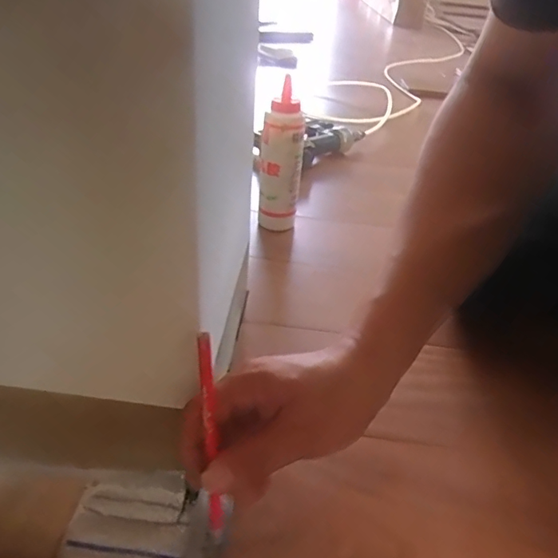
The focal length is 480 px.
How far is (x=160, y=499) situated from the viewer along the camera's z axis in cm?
38.5

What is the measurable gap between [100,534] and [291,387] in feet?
0.69

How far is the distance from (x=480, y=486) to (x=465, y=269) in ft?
0.62

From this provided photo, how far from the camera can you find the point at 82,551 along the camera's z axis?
0.35m

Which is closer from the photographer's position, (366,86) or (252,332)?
(252,332)

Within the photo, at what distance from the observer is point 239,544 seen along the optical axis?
335 mm

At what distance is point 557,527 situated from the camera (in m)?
0.37

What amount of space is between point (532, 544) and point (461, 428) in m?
0.11

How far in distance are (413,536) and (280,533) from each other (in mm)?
99

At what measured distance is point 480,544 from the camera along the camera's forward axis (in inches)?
13.89

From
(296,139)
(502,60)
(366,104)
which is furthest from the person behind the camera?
(366,104)

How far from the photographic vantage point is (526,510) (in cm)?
38.2

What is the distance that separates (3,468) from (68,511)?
0.07 meters

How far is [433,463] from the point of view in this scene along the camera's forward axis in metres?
0.40

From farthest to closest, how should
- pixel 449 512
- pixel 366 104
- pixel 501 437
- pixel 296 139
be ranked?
pixel 366 104 > pixel 296 139 > pixel 501 437 > pixel 449 512

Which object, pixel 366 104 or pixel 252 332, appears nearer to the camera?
pixel 252 332

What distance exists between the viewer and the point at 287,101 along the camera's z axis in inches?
25.19

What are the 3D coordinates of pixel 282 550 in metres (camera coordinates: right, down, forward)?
(0.003, 0.192, 0.338)

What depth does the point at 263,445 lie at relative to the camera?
276 millimetres

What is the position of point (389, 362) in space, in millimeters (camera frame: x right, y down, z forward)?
(71, 54, 307)

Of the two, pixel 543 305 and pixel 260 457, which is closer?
pixel 260 457

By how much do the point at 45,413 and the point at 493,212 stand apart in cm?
35.3

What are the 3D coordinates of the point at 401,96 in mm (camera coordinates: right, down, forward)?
(419, -621, 1630)
